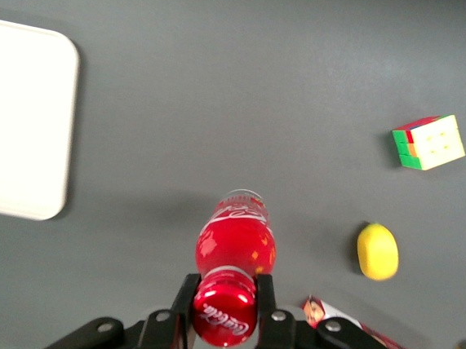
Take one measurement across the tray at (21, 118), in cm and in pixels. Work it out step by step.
Real size ≈ 27.3 cm
Edges: (29, 26), (29, 218)
Apparent size = 218 - 26 = 192 px
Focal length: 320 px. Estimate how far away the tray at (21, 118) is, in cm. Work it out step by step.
Depth = focal length × real size / apparent size = 320 × 27.3 / 192 = 45.5 cm
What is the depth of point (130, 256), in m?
0.48
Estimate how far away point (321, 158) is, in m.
0.46
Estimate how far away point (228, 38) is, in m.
0.43
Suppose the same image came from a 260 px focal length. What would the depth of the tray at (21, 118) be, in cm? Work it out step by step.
Depth = focal length × real size / apparent size = 260 × 27.3 / 192 = 37.0 cm
